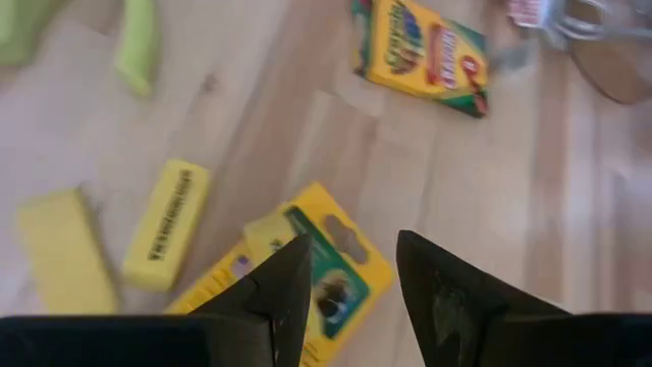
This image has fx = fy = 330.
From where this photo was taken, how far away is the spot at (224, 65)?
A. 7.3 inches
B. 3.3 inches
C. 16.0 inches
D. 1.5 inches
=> A.
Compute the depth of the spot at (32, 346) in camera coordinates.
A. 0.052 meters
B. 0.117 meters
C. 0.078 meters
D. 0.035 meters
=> D.
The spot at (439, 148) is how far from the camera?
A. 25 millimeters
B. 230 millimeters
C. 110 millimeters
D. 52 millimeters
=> B.
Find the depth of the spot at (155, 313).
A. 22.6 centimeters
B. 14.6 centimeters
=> B.
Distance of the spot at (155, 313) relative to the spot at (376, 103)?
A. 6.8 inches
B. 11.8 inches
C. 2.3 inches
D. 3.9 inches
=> A.
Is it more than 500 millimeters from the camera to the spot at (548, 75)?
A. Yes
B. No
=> B.
